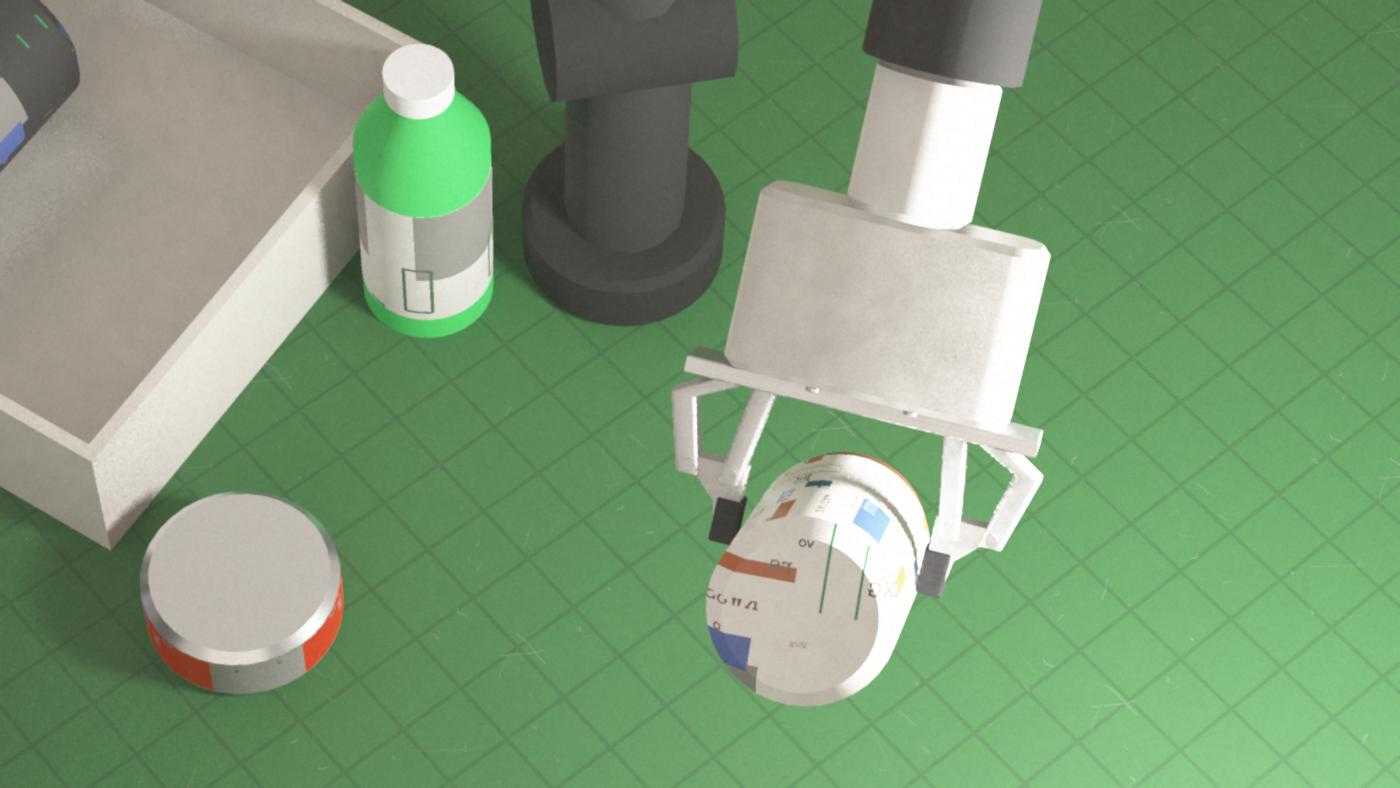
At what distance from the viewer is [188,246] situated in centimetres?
157.5

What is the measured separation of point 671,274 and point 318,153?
0.19 meters

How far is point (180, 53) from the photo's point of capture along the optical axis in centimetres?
163.5

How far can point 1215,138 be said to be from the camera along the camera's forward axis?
163.6 cm

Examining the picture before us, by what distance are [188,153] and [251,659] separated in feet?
0.95

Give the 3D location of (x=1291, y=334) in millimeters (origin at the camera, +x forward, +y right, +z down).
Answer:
(1577, 274, -28)

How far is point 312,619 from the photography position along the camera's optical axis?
4.719ft

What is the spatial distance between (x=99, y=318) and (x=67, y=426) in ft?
0.19

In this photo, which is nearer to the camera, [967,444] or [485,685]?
[967,444]

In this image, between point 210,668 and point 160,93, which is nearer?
point 210,668

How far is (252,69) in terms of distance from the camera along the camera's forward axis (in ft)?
5.35

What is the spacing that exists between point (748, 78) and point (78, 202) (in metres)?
0.32

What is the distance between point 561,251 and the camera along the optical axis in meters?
1.54

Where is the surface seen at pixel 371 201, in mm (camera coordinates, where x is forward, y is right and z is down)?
(1482, -143, -84)

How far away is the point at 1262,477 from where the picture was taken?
1.53 meters

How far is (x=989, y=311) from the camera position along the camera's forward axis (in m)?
1.14

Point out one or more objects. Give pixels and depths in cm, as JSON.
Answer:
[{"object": "jar", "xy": [819, 580], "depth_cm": 110.9}]
